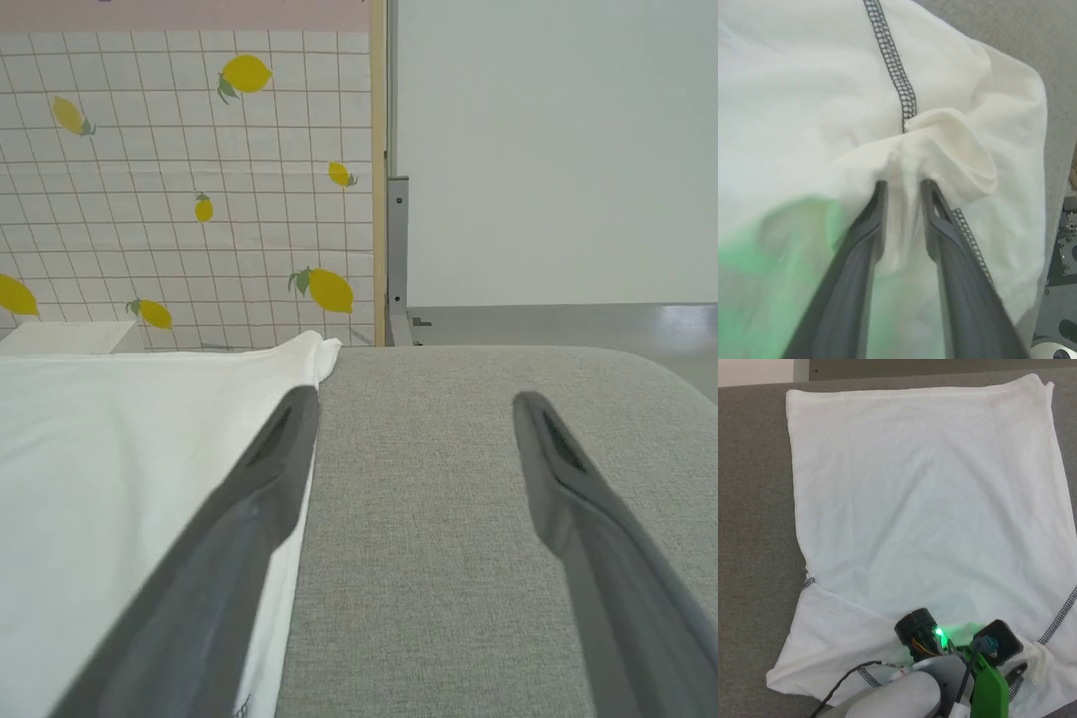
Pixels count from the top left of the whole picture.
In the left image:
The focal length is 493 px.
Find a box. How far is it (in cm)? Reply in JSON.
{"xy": [63, 338], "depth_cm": 88.4}
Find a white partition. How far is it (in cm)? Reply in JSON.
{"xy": [657, 148], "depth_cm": 96.7}
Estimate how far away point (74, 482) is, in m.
0.29
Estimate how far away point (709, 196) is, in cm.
102.3
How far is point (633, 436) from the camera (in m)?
0.36
